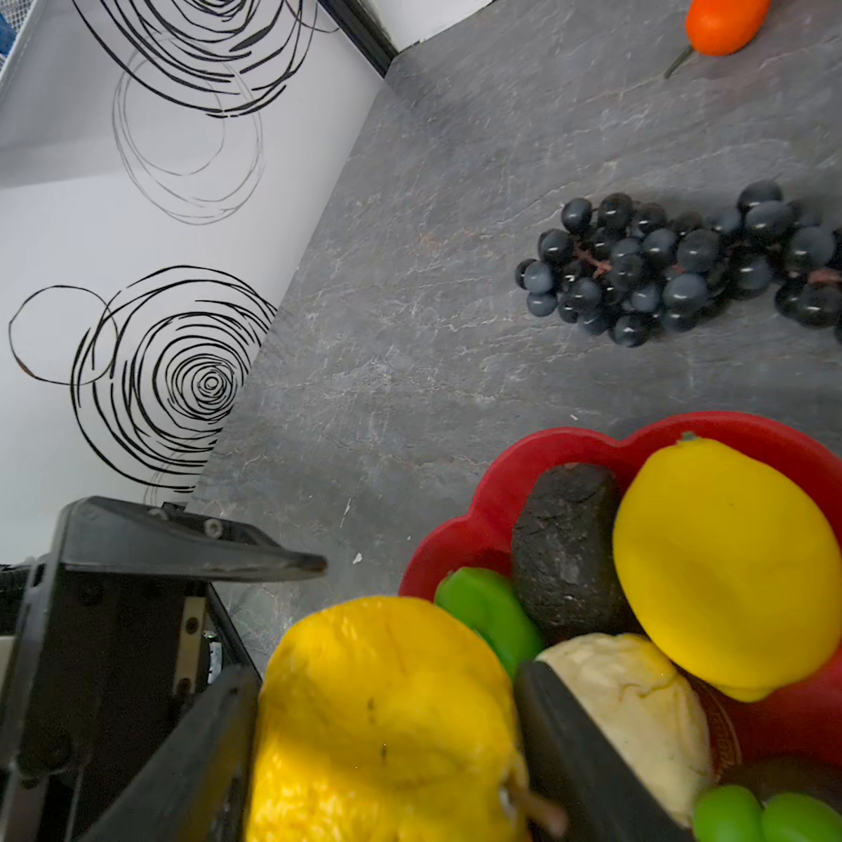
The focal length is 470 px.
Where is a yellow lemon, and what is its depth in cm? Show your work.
Location: (727, 553)
Edges: (671, 658), (790, 480)
Apparent size = sqrt((790 - 671)**2 + (658 - 480)**2) = 214 px
Physical size ~ 7.2 cm
Distance from the camera = focal length * physical size / apparent size = 470 * 7.2 / 214 = 15.8 cm
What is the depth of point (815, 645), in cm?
15.3
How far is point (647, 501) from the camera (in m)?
0.180
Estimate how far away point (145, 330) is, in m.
0.654
